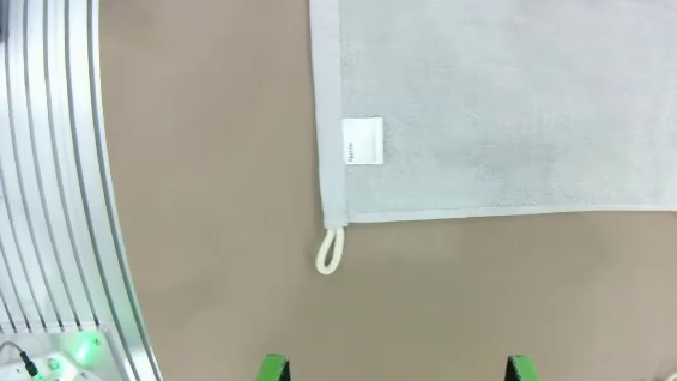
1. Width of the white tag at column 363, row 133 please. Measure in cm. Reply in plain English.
The width across the white tag at column 363, row 133 works out to 2.6 cm.
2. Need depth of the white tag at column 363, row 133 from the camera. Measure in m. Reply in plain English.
The z-distance from the camera to the white tag at column 363, row 133 is 0.281 m.
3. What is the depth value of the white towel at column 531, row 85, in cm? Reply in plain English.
Seen from the camera, the white towel at column 531, row 85 lies at a depth of 28.6 cm.
